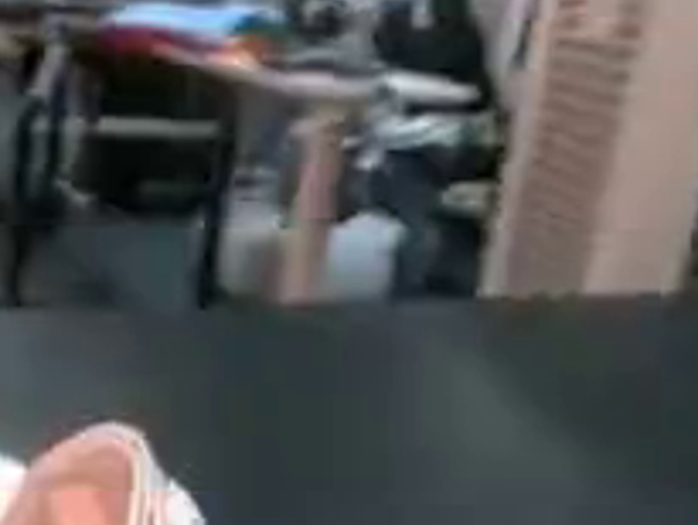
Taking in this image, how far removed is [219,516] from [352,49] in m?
2.800

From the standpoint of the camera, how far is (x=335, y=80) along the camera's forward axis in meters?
1.907

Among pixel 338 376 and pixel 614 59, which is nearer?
pixel 338 376

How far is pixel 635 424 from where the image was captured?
0.638 m

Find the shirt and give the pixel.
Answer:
[100, 509]

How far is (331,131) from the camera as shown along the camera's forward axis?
1.976m

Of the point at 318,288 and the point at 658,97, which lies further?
the point at 318,288

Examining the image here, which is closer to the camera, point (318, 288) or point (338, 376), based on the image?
point (338, 376)

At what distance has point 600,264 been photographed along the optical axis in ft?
5.364

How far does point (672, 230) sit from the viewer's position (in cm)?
153.8

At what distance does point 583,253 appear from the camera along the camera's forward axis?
1.671 m

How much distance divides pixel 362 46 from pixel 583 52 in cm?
153.3

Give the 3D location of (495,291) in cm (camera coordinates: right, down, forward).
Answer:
(22.3, 5.0, 188.2)

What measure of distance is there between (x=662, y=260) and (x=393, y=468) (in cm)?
109.3

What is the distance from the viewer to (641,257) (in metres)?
1.578

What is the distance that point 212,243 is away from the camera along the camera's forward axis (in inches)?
111.84

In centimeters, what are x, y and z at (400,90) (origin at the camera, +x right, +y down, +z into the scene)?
(7.1, -26.7, 185.3)

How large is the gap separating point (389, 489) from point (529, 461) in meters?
0.089
